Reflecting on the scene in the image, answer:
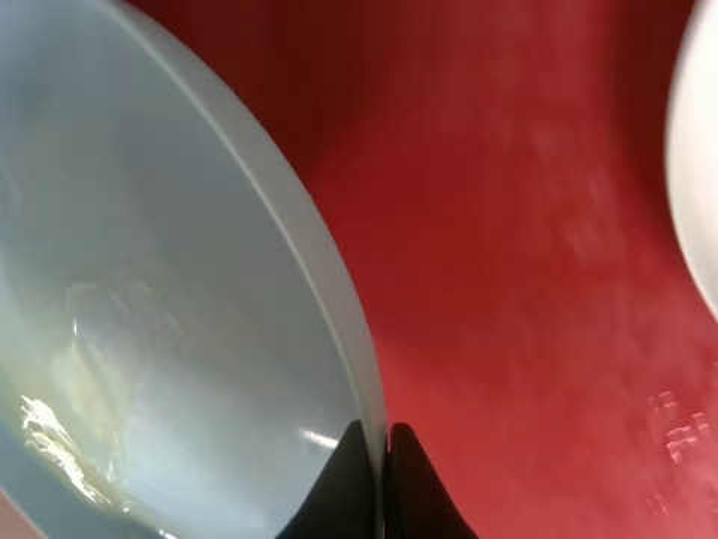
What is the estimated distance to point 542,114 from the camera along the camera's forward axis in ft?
0.531

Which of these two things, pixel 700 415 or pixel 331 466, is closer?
pixel 331 466

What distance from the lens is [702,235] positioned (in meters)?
0.143

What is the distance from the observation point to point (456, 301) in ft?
0.618

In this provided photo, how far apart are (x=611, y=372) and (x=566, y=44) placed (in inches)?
4.47

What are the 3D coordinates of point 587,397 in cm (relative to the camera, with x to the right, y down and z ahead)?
(8.4, 4.7, 17.5)

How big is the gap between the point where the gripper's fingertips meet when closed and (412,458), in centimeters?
2.1

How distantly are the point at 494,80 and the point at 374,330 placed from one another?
0.108 meters

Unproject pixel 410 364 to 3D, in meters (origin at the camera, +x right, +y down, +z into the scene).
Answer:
(0.022, 0.040, 0.203)

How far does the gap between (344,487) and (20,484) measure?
0.116 meters

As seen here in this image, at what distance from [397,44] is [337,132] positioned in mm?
40

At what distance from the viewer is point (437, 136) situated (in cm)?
17.8

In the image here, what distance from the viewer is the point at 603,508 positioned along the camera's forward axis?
0.181 meters

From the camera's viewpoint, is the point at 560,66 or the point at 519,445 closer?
the point at 560,66

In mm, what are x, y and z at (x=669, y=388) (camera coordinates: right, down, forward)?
(108, 41, 163)

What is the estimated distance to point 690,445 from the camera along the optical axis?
0.164 meters

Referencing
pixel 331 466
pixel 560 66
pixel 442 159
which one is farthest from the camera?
pixel 442 159

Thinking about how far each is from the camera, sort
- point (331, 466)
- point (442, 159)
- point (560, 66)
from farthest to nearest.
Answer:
point (442, 159) > point (560, 66) > point (331, 466)

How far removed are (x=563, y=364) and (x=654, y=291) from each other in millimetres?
41

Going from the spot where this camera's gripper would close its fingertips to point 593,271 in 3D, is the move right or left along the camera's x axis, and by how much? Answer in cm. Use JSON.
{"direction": "right", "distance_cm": 7.8}

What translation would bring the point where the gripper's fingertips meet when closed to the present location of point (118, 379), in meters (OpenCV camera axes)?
(-0.060, -0.008, 0.022)

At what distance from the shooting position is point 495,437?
0.636ft

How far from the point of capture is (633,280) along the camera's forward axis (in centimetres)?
16.1

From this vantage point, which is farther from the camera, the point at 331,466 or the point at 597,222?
the point at 597,222

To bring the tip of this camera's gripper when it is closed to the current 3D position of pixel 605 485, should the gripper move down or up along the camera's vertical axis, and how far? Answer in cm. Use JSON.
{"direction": "down", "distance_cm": 4.8}

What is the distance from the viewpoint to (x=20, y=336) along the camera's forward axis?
121 millimetres

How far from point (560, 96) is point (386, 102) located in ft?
0.204
